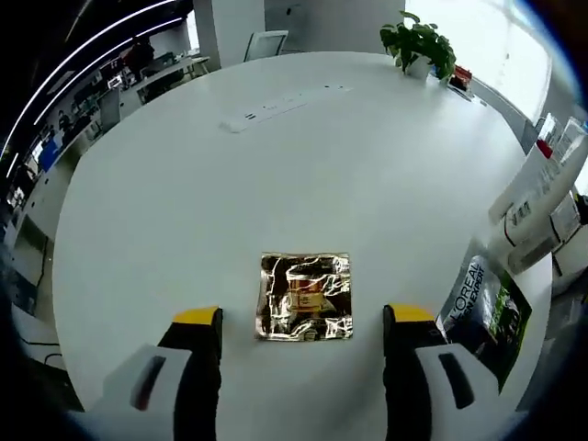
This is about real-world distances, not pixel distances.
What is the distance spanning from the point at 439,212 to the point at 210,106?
422 millimetres

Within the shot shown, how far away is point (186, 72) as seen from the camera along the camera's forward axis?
1.907m

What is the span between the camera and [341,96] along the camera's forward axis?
12.40 inches

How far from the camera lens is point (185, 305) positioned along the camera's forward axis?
0.394 ft

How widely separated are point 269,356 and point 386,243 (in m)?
0.122

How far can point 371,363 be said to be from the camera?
97mm

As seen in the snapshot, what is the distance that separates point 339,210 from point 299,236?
1.68 inches

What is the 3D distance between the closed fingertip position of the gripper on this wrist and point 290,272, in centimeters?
1.7

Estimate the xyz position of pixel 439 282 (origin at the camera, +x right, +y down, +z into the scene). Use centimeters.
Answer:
(11.7, 5.2, 12.3)

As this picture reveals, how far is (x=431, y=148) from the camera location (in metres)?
0.224

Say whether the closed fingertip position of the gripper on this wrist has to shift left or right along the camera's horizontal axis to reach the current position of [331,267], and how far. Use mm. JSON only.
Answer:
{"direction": "right", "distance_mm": 26}

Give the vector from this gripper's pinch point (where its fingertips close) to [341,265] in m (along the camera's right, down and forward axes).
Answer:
(0.034, -0.017, 0.014)

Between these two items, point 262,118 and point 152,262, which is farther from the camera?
point 262,118

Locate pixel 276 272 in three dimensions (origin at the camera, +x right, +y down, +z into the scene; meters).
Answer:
(-0.016, 0.038, 0.136)

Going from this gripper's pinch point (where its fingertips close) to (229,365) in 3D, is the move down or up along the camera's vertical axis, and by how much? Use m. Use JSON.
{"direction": "down", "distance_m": 0.048}

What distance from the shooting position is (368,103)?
0.299m

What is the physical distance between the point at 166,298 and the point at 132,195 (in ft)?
0.538

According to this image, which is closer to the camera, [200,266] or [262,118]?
[200,266]

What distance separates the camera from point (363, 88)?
353 millimetres

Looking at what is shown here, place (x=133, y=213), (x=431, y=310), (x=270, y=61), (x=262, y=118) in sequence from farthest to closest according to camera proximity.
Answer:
(x=270, y=61), (x=262, y=118), (x=133, y=213), (x=431, y=310)

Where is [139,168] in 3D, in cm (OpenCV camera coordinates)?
(-24.8, -8.0, 21.9)

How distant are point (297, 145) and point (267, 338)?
0.652 feet

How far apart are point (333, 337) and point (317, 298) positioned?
30 millimetres

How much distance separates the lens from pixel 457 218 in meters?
0.156

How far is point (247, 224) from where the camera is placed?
0.159 meters

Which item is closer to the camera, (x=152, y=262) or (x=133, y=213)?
(x=152, y=262)

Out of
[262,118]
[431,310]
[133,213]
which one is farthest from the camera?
[262,118]
